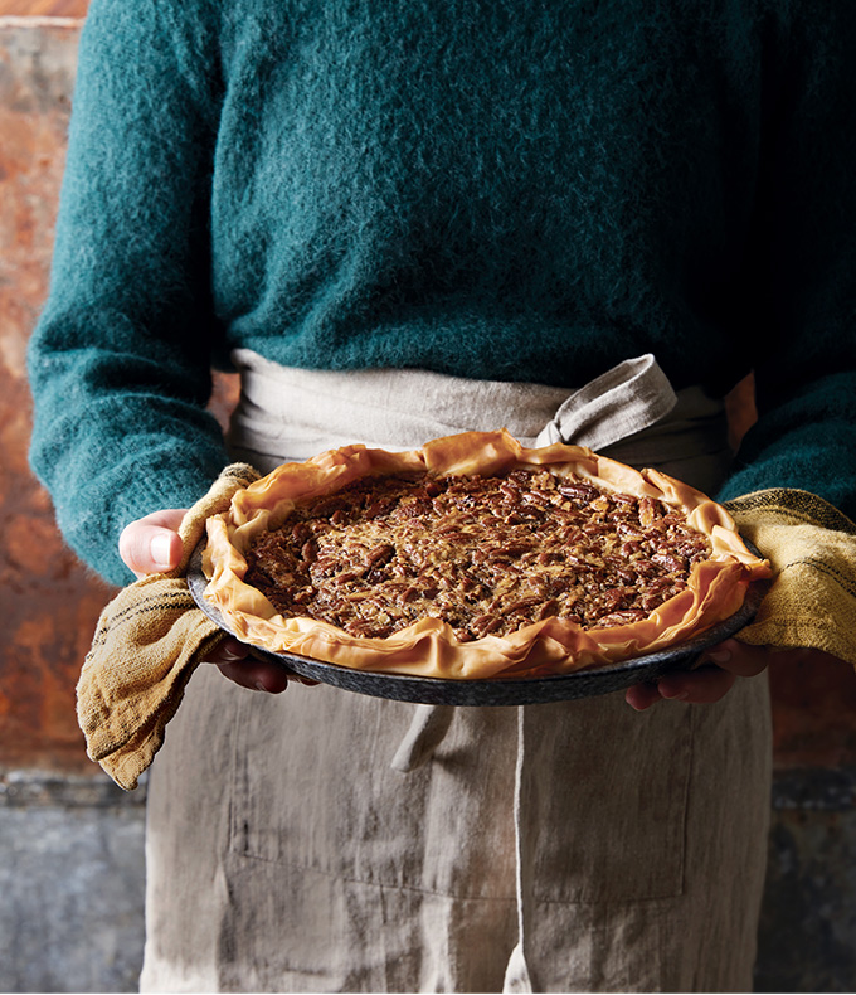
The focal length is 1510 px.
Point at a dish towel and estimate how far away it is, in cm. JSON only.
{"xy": [150, 653], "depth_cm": 70.3}
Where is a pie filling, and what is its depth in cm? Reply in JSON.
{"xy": [475, 556], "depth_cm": 75.8}
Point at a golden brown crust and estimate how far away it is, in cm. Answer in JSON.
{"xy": [432, 631], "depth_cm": 65.7}
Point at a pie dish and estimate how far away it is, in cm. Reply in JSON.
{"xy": [480, 532], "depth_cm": 78.0}
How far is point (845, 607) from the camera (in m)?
0.712
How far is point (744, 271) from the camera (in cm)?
93.3
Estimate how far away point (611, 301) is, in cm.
83.1
